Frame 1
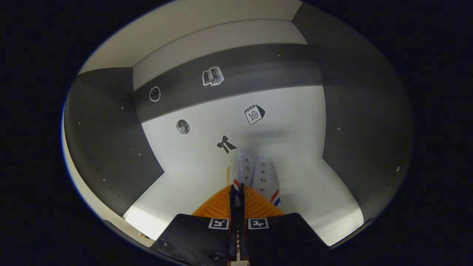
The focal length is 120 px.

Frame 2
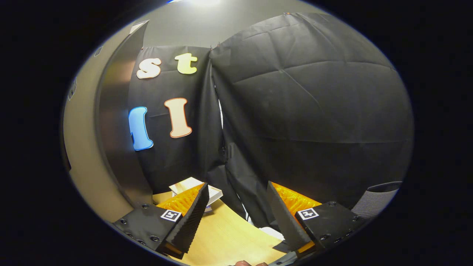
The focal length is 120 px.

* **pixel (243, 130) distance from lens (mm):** 720
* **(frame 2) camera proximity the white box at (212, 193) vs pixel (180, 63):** white box at (212, 193)
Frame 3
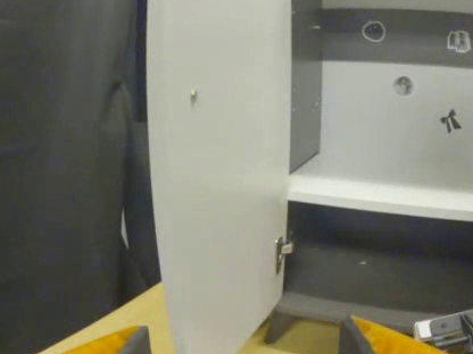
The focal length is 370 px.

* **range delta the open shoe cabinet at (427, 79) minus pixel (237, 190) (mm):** 242
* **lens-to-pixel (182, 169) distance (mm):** 288
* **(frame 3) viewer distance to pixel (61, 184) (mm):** 1035
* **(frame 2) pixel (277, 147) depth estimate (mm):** 564
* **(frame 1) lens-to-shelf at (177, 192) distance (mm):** 233
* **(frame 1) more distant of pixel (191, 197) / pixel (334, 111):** pixel (191, 197)
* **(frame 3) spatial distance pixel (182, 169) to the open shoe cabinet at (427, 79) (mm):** 575
